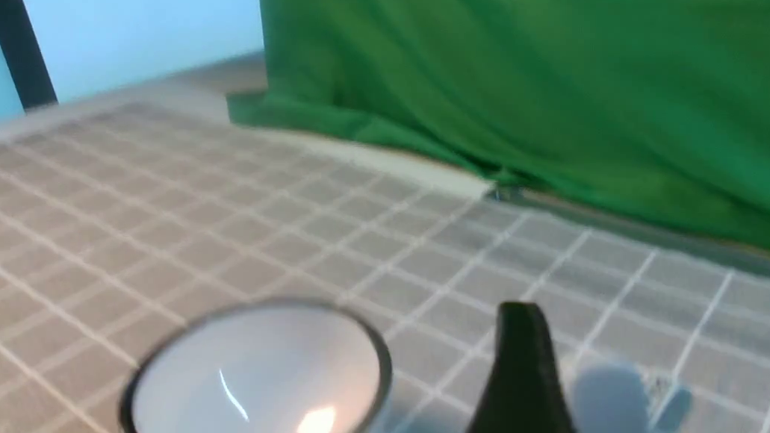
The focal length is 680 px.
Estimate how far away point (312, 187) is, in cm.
58.5
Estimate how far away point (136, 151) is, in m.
0.68
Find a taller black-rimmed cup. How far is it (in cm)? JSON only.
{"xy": [275, 368], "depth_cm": 33.2}
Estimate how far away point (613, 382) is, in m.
0.36
